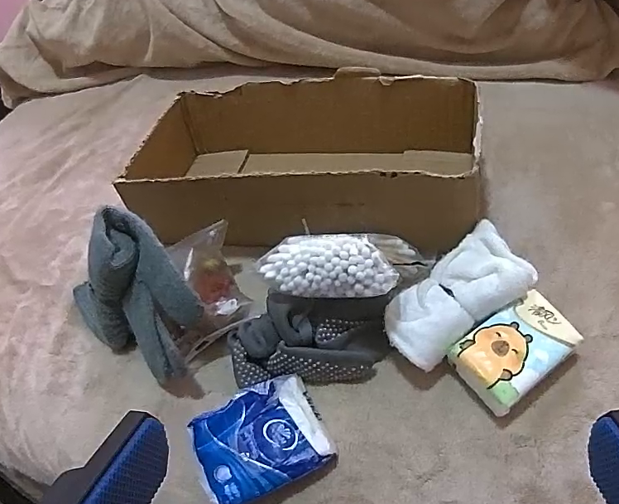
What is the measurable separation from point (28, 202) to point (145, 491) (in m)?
0.499

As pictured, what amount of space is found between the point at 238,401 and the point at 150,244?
0.355 ft

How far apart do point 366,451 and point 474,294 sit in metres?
0.105

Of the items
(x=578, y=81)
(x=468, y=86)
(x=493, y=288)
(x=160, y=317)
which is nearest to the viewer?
(x=493, y=288)

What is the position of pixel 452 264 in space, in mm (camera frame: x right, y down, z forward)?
(81, 7, 283)

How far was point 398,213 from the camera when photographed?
1.014ft

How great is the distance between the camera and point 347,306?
0.291 metres

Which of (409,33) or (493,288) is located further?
(409,33)

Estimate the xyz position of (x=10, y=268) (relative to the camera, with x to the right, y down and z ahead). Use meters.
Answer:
(-0.291, 0.013, 0.434)

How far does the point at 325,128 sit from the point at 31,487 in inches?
14.94

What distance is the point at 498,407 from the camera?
24.5cm

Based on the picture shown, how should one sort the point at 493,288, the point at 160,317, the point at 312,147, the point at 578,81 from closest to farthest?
the point at 493,288, the point at 160,317, the point at 312,147, the point at 578,81

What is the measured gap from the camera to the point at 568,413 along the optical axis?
243 millimetres

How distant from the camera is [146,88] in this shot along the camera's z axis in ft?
2.107

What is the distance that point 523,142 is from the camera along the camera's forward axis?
408 mm

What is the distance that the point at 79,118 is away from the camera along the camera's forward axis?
63.2 centimetres

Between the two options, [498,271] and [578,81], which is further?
[578,81]

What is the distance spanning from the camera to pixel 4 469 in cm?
33.5

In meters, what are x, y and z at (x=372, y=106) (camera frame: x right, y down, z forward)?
(0.048, -0.115, 0.391)

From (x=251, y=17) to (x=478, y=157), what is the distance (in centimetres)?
38.1

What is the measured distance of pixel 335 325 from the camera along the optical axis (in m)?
0.293

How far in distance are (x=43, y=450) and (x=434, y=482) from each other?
0.878ft

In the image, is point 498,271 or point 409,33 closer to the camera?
point 498,271
